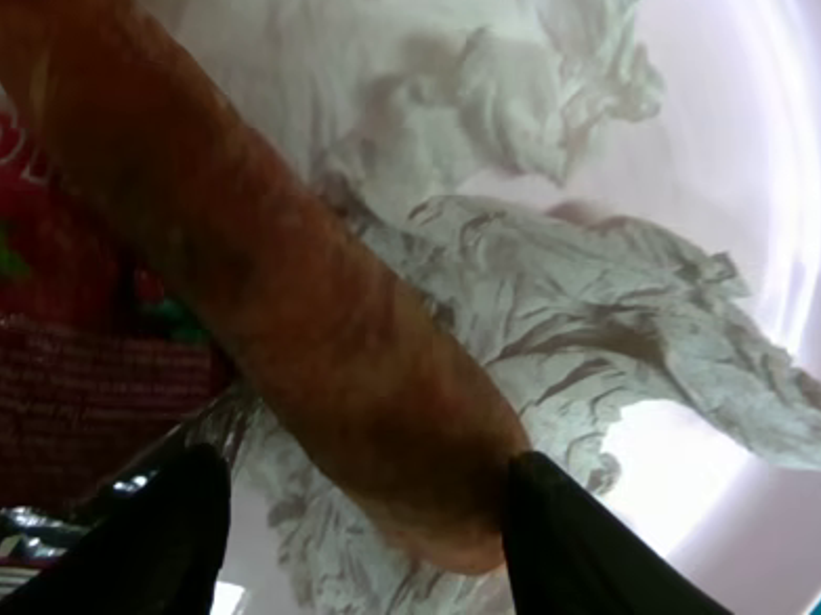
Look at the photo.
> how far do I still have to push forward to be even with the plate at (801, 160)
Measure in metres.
0.043 m from the fingertips.
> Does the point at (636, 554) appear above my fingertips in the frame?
No.
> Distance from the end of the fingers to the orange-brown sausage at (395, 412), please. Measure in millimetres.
I'd put it at 15 mm.
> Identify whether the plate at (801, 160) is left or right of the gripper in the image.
That's right.
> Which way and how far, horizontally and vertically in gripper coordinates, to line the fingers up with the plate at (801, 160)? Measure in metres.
It's 0.077 m to the right and 0.032 m up.
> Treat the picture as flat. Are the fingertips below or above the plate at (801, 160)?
In the picture, the fingertips are below the plate at (801, 160).
